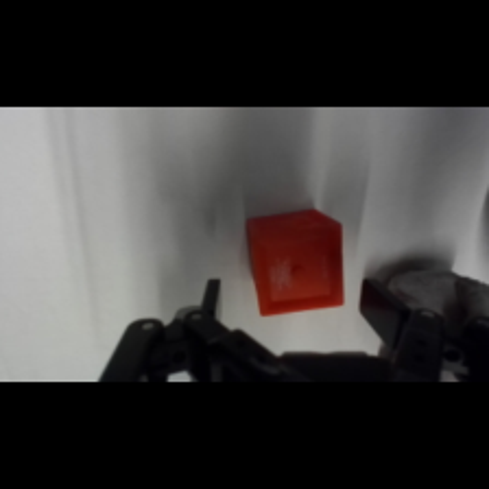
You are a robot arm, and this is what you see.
[INFO] the red cube grasp width: 5.4 cm
